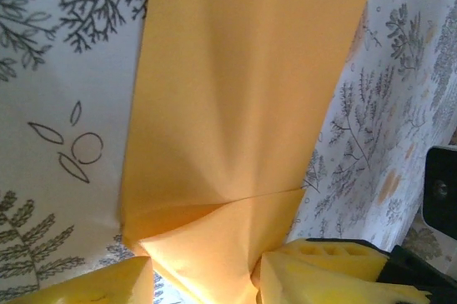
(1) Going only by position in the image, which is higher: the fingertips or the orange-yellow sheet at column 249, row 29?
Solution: The orange-yellow sheet at column 249, row 29 is higher in the image.
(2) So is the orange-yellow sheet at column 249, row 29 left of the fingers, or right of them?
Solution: Confirmed: right.
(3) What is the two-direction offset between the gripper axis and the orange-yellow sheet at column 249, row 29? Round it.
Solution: Shift 0.01m right and 0.06m up.
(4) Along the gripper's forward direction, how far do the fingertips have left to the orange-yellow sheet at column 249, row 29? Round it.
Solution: 0.03m from the fingertips.
